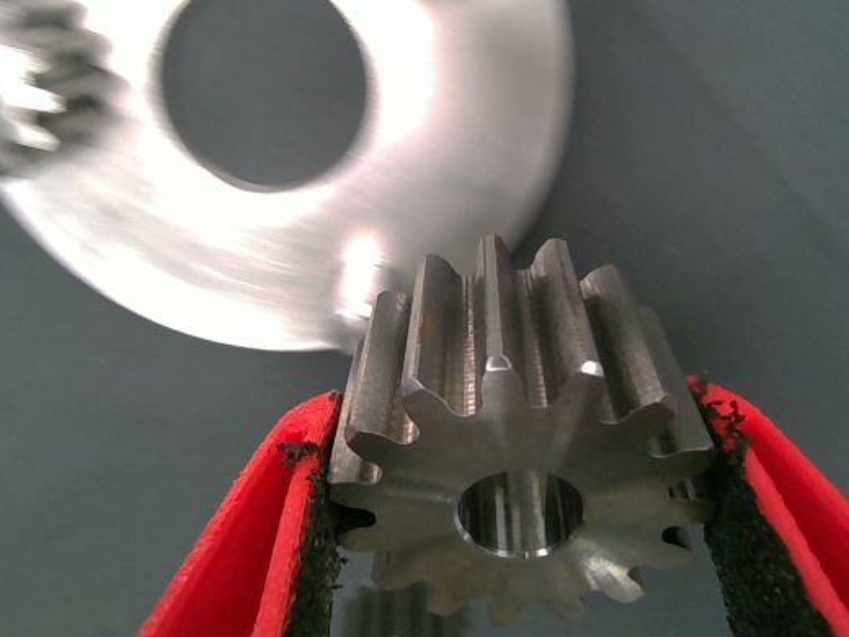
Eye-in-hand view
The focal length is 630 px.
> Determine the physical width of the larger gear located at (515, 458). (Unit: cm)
Roughly 4.4 centimetres.
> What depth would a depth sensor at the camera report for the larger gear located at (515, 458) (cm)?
The larger gear located at (515, 458) sits about 7.4 centimetres away.
